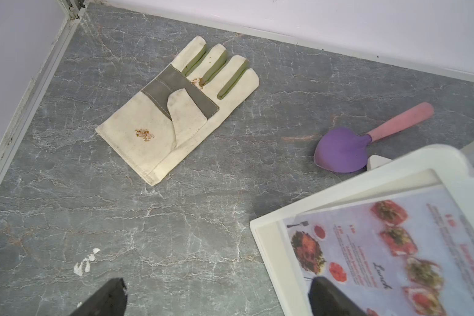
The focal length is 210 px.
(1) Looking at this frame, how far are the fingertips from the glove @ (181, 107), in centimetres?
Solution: 29.0
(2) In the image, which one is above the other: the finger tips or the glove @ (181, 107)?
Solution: the glove @ (181, 107)
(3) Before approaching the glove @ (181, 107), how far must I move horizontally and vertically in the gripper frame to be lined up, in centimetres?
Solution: left: 5.2, up: 2.7
